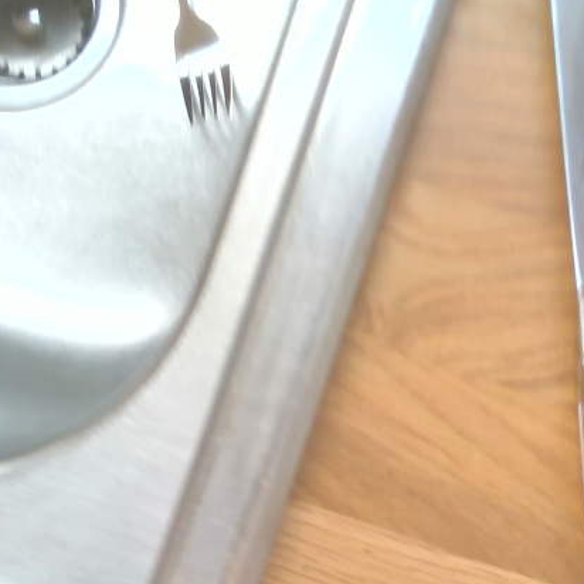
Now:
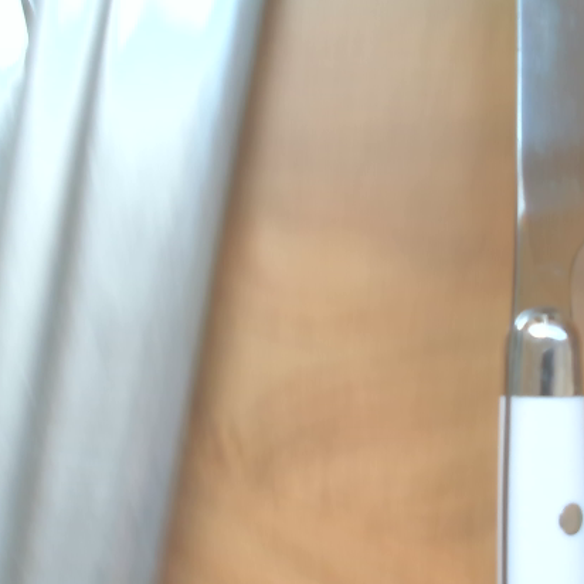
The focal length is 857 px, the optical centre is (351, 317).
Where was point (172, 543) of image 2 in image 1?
[333, 384]
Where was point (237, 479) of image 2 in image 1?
[380, 346]
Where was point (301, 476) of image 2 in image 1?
[423, 348]
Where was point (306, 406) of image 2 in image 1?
[432, 301]
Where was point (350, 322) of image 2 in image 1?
[467, 247]
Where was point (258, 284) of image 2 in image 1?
[407, 215]
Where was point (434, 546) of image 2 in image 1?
[509, 402]
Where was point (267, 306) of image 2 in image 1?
[411, 231]
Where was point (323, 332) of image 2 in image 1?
[448, 252]
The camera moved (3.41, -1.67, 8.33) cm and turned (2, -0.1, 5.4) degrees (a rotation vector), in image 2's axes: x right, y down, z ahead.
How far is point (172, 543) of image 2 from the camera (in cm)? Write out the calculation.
Same point in image 1: (333, 384)
Lens distortion: small
With the camera's turn undone = (333, 384) rotated by (-2, 0.1, -5.4) degrees = (342, 415)
Disparity in x = 342 - 172 = 170 px
Pixels from centre = 342 - 351 = -9 px
Depth = (focal length * move right - pixels from centre * move ahead) / disparity = (857 * 3.41 - (-9) * 8.33) / 170 = (2922.37 - (-74.97)) / 170 = 2997.34 / 170 = 17.6 cm
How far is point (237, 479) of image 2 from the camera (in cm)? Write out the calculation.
Same point in image 1: (380, 346)
Lens distortion: small
With the camera's turn undone = (380, 346) rotated by (-2, 0.1, -5.4) degrees = (386, 373)
Disparity in x = 386 - 237 = 149 px
Pixels from centre = 386 - 351 = 35 px
Depth = (focal length * move right - pixels from centre * move ahead) / disparity = (857 * 3.41 - 35 * 8.33) / 149 = (2922.37 - 291.55) / 149 = 2630.82 / 149 = 17.7 cm
